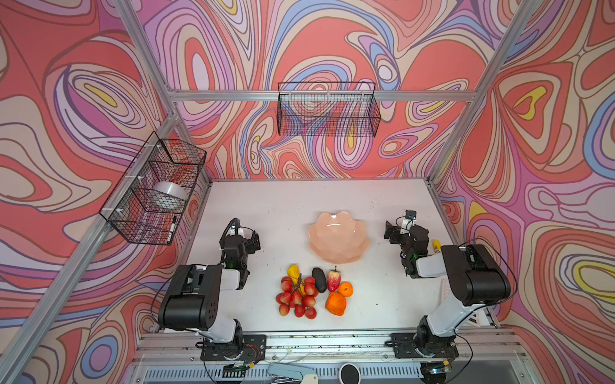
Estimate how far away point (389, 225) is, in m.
0.901
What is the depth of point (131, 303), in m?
0.735
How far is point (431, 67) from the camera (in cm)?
87.0
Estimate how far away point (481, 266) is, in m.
0.545
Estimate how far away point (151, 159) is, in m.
0.785
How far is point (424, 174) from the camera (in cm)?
128.2
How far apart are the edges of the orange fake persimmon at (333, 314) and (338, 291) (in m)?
0.073
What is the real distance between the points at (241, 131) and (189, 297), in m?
0.795
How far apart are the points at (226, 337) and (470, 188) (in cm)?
104.9
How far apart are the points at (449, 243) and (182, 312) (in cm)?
101.1
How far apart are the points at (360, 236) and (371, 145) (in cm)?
45.6
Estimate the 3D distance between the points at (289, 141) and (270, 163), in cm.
15.9
